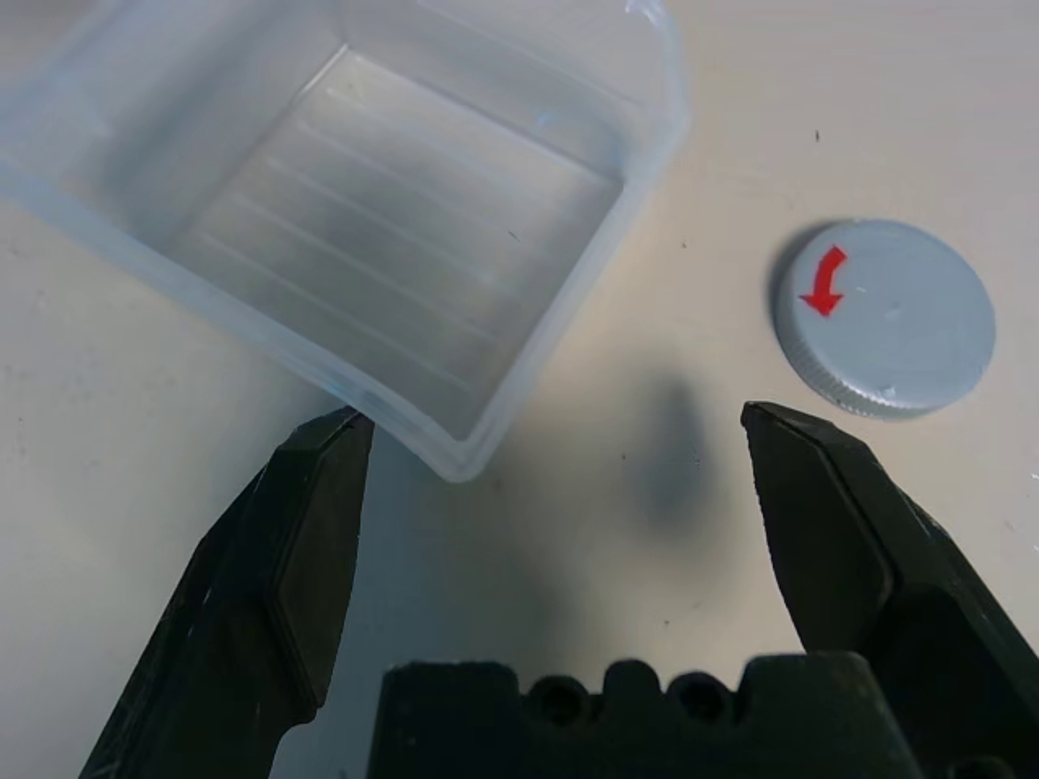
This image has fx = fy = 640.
1. the grey cap, width
About 4 centimetres across.
2. Please tell me the depth of the grey cap as seen from the camera.
I'd estimate 12 centimetres.
